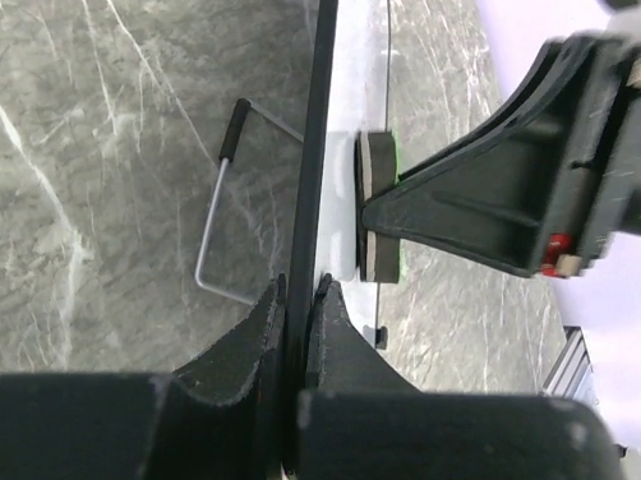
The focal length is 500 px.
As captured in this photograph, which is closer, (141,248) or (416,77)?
(141,248)

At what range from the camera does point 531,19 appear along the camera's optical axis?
710mm

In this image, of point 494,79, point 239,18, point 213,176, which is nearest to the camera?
point 213,176

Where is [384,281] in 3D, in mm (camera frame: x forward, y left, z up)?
(246, -32, -20)

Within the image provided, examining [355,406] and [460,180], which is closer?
[355,406]

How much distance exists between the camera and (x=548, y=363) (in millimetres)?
753

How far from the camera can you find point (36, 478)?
0.03 m

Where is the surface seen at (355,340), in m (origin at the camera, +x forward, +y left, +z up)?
(0.096, -0.007, -0.019)

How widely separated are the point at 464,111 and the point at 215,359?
616 mm

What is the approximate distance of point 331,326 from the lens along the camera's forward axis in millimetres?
104

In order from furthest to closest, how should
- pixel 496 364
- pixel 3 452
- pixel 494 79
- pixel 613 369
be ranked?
1. pixel 613 369
2. pixel 494 79
3. pixel 496 364
4. pixel 3 452

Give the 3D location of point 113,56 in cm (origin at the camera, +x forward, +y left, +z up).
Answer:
(31.8, 13.3, 11.8)

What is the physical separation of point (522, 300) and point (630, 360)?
11.07 inches

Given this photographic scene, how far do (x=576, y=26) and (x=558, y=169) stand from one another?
1.975ft

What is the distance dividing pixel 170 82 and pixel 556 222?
0.875 ft

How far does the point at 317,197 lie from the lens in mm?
130

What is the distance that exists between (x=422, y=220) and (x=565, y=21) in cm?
61.5

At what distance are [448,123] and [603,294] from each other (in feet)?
1.41

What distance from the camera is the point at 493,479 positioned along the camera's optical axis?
0.096 feet

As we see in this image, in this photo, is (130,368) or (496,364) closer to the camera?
(130,368)

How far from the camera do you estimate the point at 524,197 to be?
218 mm

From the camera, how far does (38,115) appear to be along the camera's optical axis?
0.934 feet

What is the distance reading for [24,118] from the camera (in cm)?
28.0
